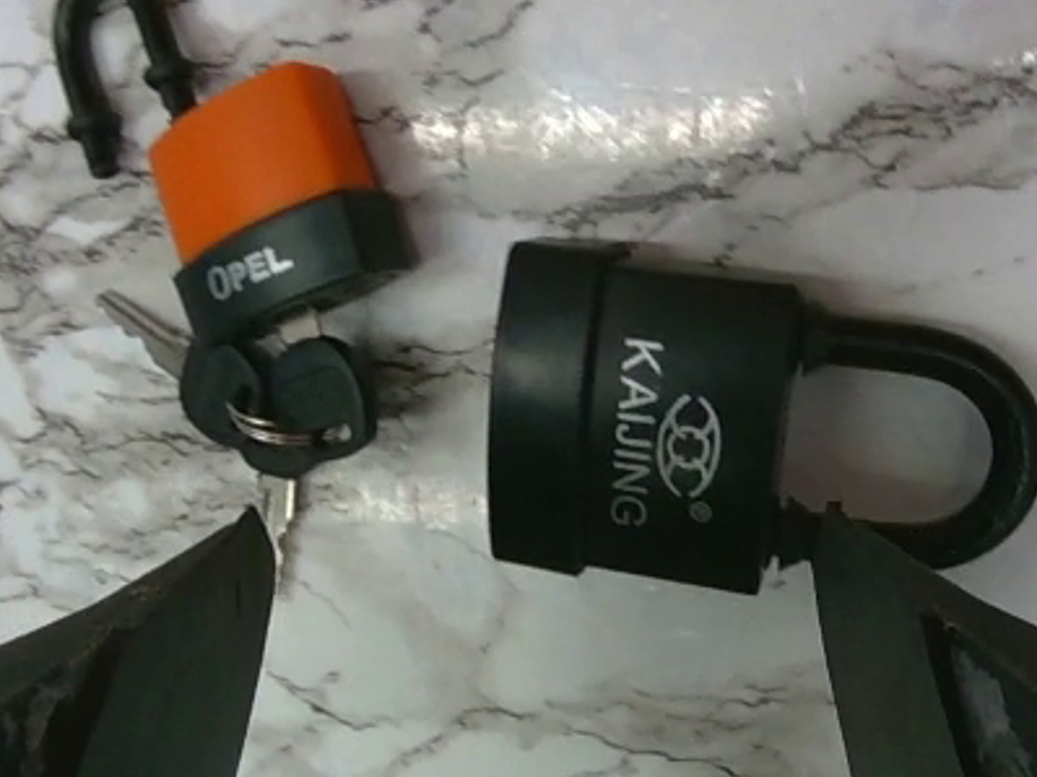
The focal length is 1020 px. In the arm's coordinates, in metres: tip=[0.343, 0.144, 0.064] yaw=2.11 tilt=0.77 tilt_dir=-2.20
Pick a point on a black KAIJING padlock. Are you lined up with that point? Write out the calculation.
Black KAIJING padlock: pixel (643, 380)
Spot straight below the gripper: (594, 509)
Offset right in the image ≈ 0.008 m
Offset up in the image ≈ 0.022 m
Image right, in the arm's axes = (cos(yaw), sin(yaw)) = (cos(2.11), sin(2.11)) = (-0.513, 0.858)
Image up, in the arm's axes = (-sin(yaw), cos(yaw)) = (-0.858, -0.513)
Move = offset right × image right + offset up × image up = 0.008 × (-0.513, 0.858) + 0.022 × (-0.858, -0.513) = (-0.023, -0.004) m
Target = tip + move = (0.343, 0.144) + (-0.023, -0.004) = (0.320, 0.140) m
Distance to move = √((-0.023)² + (-0.004)²) = 0.023 m
Lined up (within 0.02 m)? 0.023 ≥ 0.02, so no
